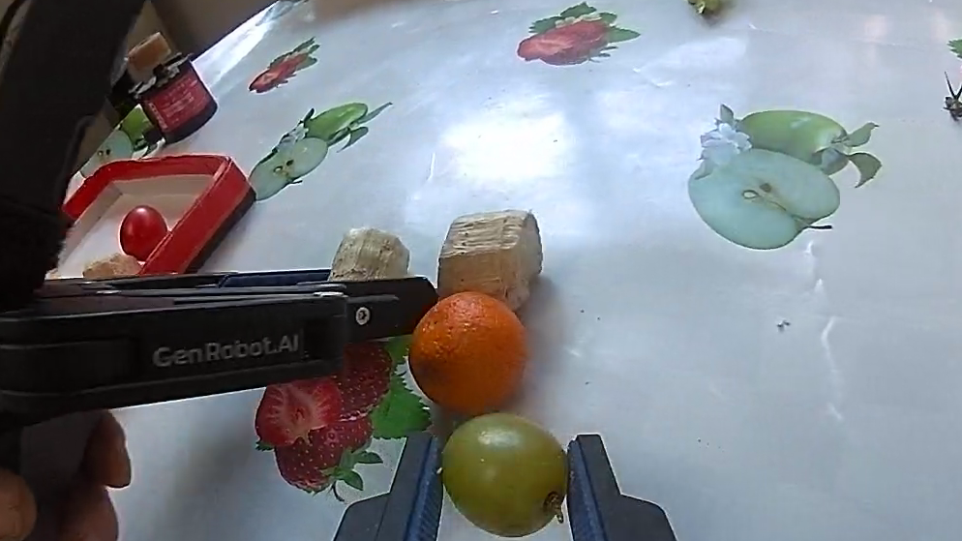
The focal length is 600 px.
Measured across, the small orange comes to 3.5cm.
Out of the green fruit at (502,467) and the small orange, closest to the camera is the green fruit.
